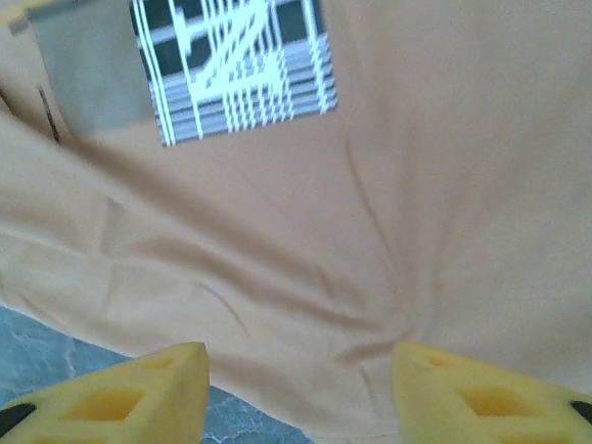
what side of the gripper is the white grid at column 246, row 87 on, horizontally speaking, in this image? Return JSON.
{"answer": "left"}
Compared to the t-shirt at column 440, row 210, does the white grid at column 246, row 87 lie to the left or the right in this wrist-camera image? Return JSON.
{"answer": "left"}
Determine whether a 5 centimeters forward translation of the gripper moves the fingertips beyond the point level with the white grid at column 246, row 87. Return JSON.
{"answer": false}
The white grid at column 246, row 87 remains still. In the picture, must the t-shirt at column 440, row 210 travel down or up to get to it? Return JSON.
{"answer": "up"}
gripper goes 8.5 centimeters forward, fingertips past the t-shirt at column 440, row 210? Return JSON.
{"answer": true}
